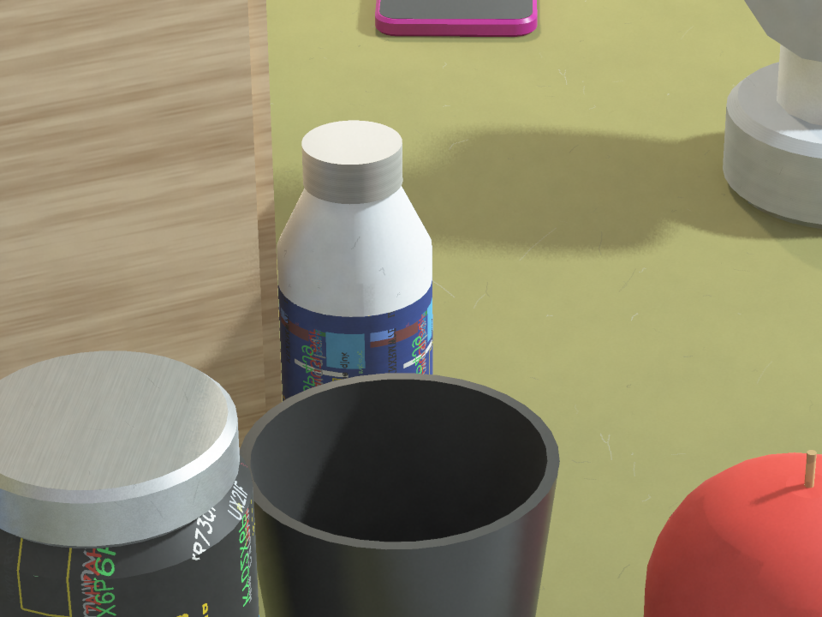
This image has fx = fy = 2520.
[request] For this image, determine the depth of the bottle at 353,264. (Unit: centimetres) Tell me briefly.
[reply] Looks like 74.7 centimeters.
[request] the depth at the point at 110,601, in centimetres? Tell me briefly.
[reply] That's 54.2 centimeters.
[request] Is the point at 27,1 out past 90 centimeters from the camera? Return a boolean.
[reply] False
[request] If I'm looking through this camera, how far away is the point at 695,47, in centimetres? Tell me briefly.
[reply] That's 108.9 centimeters.
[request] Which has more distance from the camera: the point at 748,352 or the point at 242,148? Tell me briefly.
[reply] The point at 748,352 is further.
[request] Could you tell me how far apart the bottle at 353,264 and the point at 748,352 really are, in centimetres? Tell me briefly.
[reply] I'd say 18.1 centimeters.
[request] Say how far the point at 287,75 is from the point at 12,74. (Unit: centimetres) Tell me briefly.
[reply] Somewhere around 38.7 centimeters.
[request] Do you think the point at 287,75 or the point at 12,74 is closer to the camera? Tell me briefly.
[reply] The point at 12,74 is nearer.
